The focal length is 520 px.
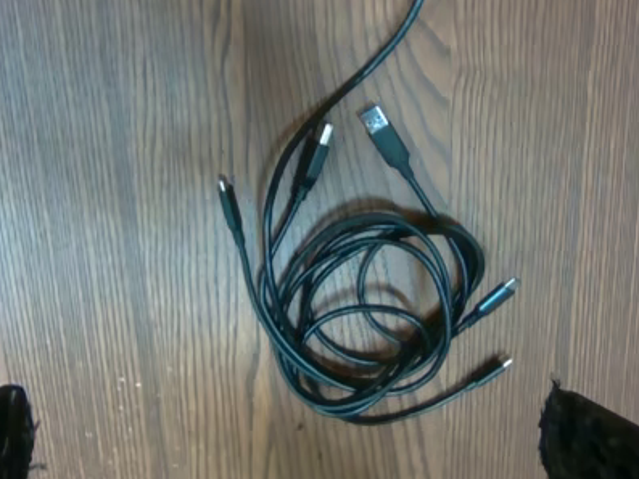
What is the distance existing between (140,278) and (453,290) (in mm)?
201

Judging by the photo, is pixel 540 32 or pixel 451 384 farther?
pixel 451 384

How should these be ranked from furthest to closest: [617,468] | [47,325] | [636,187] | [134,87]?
[636,187]
[47,325]
[134,87]
[617,468]

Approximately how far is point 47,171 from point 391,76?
208 mm

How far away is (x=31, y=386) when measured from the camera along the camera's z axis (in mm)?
320

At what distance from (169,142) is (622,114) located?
0.285m

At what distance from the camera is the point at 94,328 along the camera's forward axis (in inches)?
12.49

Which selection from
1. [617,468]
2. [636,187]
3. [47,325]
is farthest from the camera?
[636,187]

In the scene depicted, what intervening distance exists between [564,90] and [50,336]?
35.4cm

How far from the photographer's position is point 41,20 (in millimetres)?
271

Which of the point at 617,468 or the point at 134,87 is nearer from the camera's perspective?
the point at 617,468

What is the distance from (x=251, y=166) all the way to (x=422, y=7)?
0.445 ft

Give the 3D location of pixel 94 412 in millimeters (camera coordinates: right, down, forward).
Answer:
(-146, 112, 330)

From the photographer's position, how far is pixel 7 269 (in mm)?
300

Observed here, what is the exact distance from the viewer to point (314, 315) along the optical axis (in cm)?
34.0

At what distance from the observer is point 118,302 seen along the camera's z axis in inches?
12.43

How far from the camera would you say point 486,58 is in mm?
318

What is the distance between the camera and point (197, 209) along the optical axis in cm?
31.0

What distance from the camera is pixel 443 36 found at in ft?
1.019

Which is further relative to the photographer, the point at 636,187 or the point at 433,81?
the point at 636,187

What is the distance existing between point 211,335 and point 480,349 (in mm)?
184

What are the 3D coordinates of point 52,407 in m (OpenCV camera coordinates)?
(-0.171, 0.107, 0.325)

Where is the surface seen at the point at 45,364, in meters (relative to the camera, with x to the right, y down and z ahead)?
(-0.171, 0.078, 0.317)
